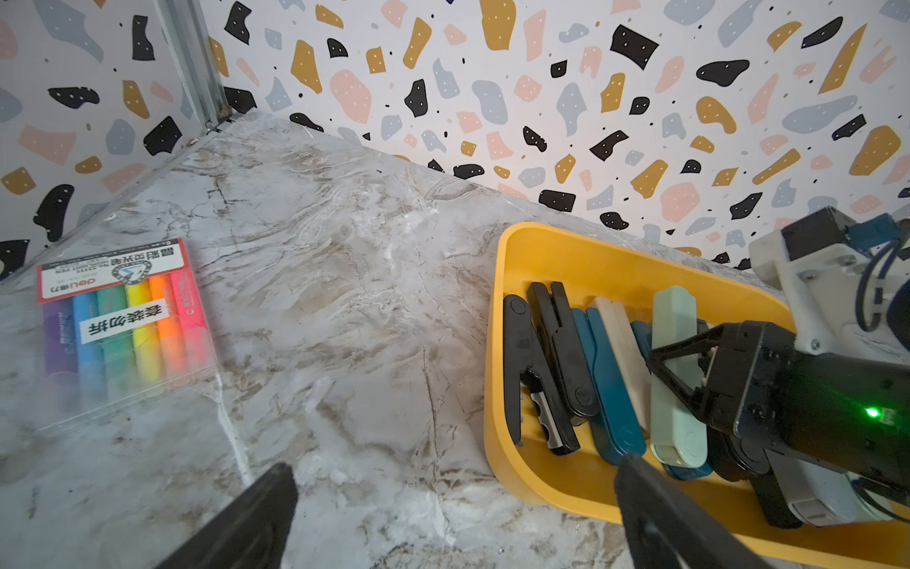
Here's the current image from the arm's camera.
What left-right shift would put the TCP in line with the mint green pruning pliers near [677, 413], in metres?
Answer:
For the mint green pruning pliers near [677, 413]: 0.176 metres right.
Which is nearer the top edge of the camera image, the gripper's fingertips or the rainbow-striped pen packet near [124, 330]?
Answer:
The rainbow-striped pen packet near [124, 330] is closer to the top edge than the gripper's fingertips.
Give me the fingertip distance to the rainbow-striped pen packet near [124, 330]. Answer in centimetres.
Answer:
27.5 centimetres.
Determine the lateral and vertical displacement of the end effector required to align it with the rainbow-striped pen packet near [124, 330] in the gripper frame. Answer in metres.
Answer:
The in-plane displacement from the gripper axis to the rainbow-striped pen packet near [124, 330] amounts to 0.237 metres left and 0.037 metres down.
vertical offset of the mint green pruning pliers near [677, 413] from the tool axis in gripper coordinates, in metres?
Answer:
For the arm to point straight at the mint green pruning pliers near [677, 413], its up/down shift in the tool frame is 0.098 metres down.
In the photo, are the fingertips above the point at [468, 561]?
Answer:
Yep.
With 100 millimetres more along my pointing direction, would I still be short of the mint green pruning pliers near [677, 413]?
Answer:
yep
